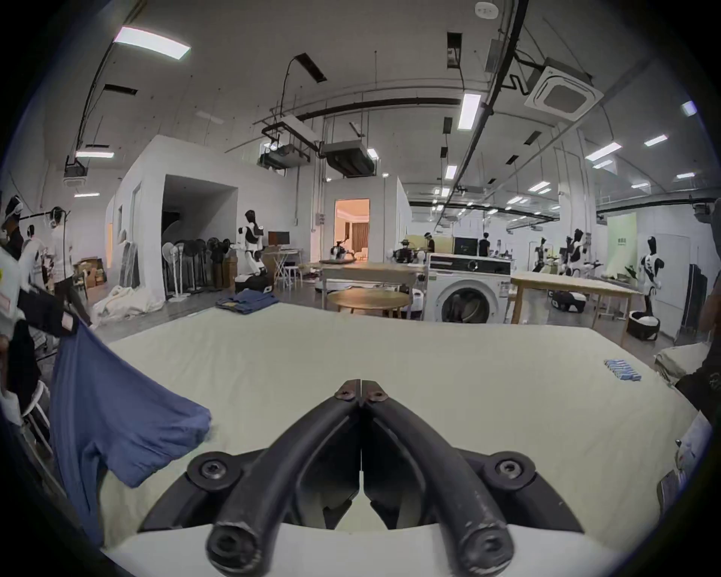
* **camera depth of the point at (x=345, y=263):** 180.6 centimetres.
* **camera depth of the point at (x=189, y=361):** 44.4 centimetres.
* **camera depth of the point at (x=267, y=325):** 77.4 centimetres.
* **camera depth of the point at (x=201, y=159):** 301.8 centimetres.
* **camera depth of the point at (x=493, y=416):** 31.9 centimetres.
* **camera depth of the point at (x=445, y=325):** 86.6 centimetres.
